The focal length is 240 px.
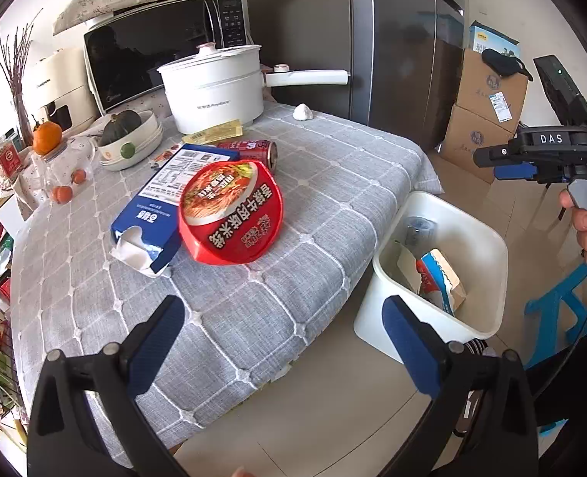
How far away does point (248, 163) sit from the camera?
0.24m

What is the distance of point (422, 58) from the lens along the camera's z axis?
0.53m

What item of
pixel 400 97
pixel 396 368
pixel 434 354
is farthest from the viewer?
pixel 400 97

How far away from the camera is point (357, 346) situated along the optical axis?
460 mm

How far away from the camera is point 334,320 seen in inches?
19.75

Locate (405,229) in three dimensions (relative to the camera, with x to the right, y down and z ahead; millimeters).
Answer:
(200, -15, 388)

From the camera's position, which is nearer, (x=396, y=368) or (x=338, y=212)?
(x=338, y=212)

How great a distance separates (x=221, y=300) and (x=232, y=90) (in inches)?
15.36

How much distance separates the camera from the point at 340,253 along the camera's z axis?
24.2 centimetres

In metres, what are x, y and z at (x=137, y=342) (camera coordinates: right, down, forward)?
(-0.056, 0.038, 0.066)

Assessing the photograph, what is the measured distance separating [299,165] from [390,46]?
47.3 cm

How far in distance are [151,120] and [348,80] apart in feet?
1.68

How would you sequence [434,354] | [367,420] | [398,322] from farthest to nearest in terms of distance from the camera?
[367,420] → [398,322] → [434,354]

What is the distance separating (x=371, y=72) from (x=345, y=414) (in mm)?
776

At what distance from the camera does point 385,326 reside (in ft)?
0.34

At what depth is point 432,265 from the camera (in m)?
0.29

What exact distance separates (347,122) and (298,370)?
530 millimetres

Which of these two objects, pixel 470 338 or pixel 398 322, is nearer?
pixel 398 322

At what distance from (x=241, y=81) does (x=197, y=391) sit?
1.619ft

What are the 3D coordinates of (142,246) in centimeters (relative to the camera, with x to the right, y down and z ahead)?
(-14.4, 0.9, 19.4)

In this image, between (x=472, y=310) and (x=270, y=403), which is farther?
(x=270, y=403)

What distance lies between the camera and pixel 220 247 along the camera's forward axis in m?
0.20

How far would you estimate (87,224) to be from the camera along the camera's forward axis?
28.4 cm
